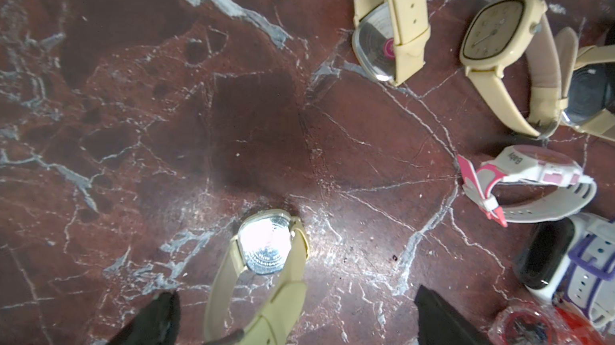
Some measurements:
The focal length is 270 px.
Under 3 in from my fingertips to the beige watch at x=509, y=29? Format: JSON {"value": false}
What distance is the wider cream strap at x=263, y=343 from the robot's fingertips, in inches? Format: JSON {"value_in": 0.6}
